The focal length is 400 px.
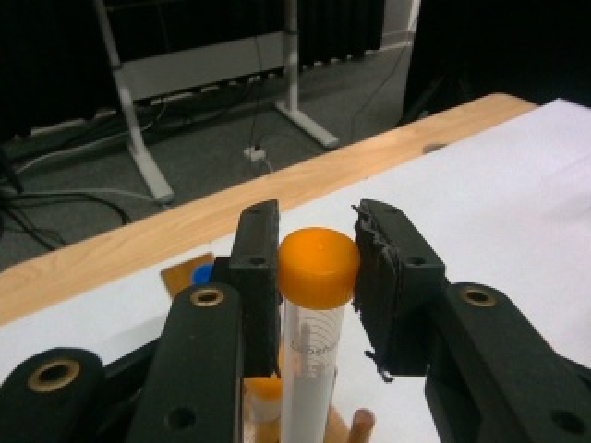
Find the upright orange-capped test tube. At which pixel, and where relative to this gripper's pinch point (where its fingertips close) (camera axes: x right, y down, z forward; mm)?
(314,305), offset (-2, 12, -22)

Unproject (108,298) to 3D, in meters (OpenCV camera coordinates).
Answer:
(-0.161, 0.066, 0.336)

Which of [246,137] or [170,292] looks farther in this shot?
[246,137]

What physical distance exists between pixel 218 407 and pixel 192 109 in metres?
2.108

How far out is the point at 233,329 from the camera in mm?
63

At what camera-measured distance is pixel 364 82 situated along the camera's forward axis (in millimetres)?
2300

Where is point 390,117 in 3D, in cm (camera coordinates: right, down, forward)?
(45.8, -50.6, 195.8)

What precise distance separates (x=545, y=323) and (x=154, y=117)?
1.908 meters

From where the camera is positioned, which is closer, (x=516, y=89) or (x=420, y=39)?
(x=516, y=89)

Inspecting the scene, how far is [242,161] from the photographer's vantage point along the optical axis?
1644 mm

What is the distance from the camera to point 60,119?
1.860m

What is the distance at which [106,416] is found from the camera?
6.0cm

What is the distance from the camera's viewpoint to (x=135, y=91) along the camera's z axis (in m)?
1.571

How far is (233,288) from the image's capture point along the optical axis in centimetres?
7.3

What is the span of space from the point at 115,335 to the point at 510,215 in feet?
1.300

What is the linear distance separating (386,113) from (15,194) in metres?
1.658

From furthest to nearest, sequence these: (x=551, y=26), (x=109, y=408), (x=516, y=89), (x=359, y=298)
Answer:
(x=516, y=89), (x=551, y=26), (x=359, y=298), (x=109, y=408)

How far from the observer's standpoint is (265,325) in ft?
0.257
